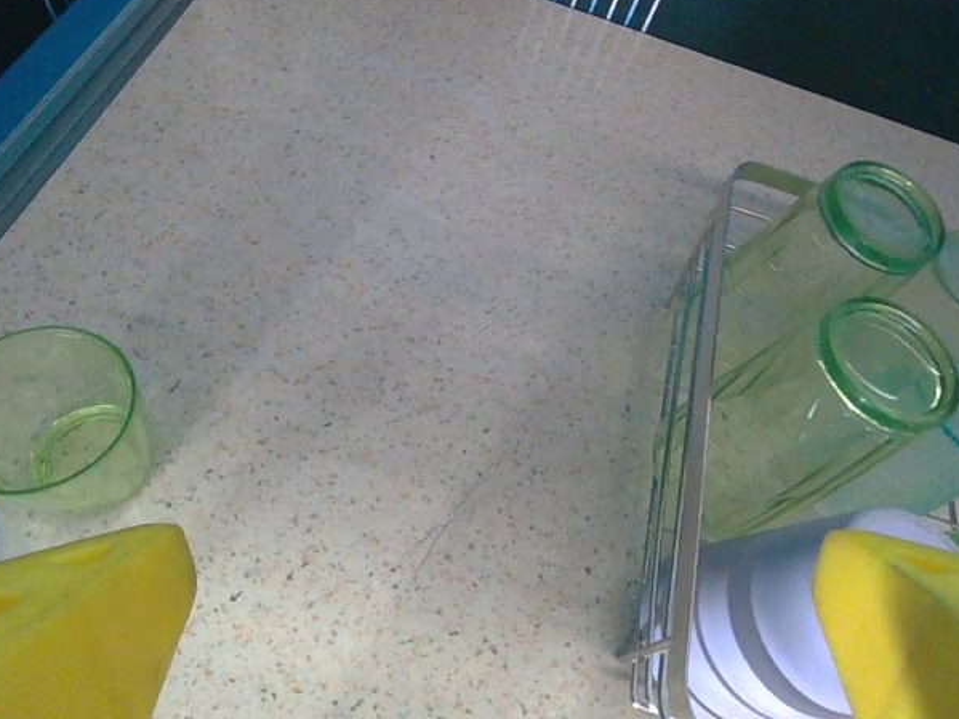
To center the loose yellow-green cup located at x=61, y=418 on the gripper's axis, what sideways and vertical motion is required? left: 22.9 centimetres / down: 11.3 centimetres
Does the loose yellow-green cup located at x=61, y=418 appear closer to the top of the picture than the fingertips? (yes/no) yes
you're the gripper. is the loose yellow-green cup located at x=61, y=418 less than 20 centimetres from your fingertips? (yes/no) no
